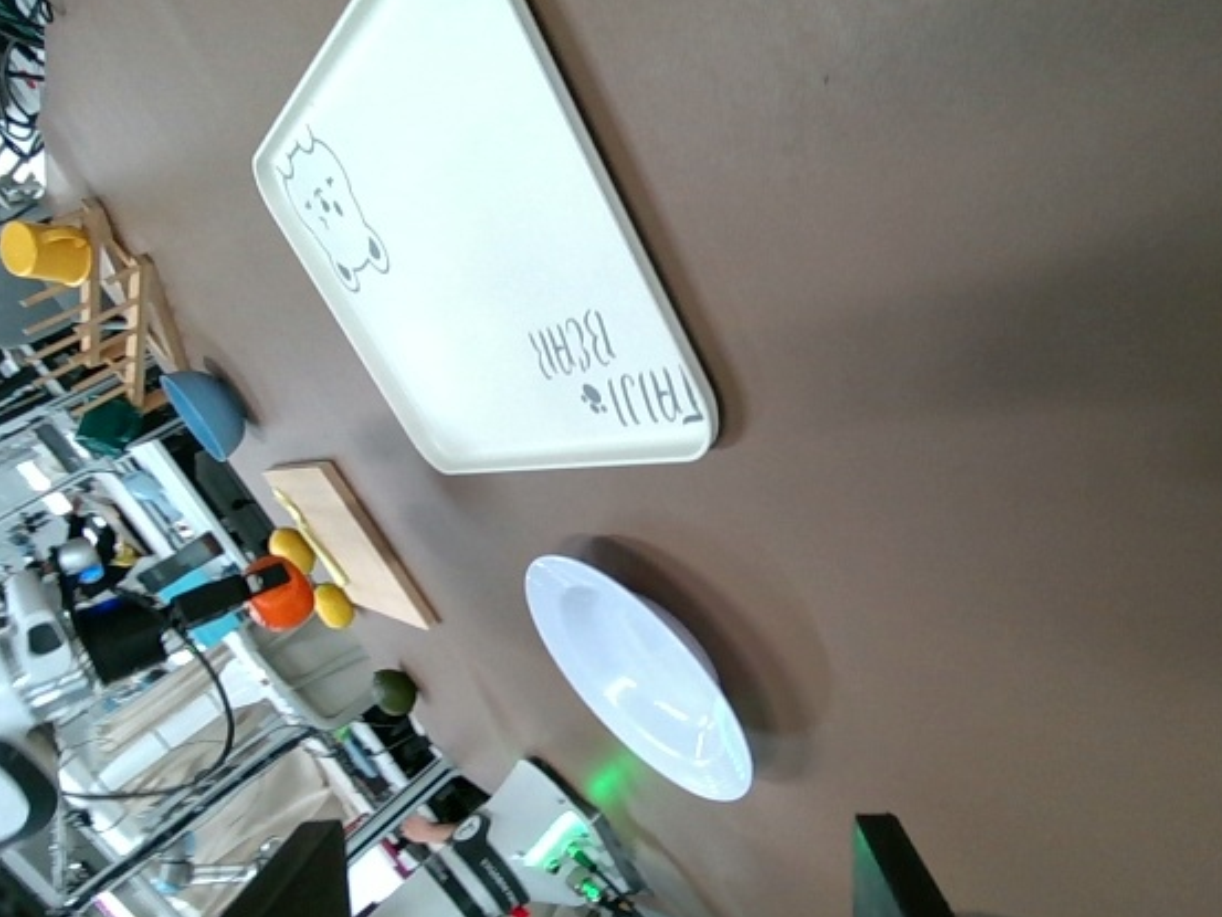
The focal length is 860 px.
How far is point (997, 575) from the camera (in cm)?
34.6
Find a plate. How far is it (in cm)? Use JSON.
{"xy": [635, 679], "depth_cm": 67.6}
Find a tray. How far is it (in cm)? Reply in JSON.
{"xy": [478, 226], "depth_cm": 46.4}
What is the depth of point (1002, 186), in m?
0.25
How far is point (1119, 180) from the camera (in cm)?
23.0
